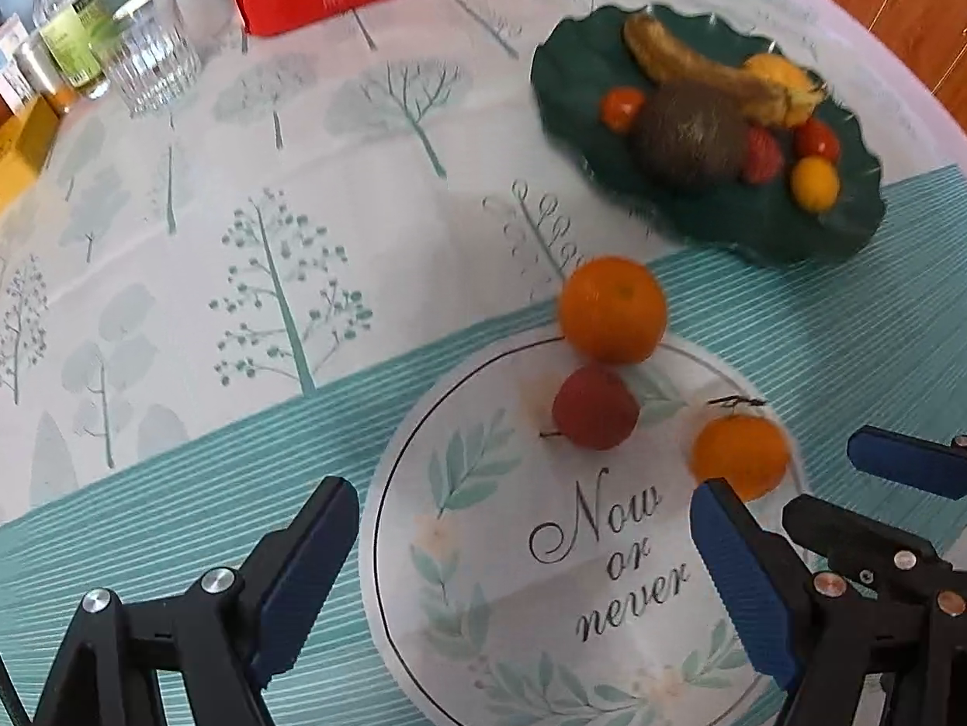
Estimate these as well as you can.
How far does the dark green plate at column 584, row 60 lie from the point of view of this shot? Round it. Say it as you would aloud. Eleven inches.
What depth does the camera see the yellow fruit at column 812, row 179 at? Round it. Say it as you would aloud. Nine inches.
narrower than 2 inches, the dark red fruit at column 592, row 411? Yes.
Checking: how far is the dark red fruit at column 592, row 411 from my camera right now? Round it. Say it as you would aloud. Seven inches.
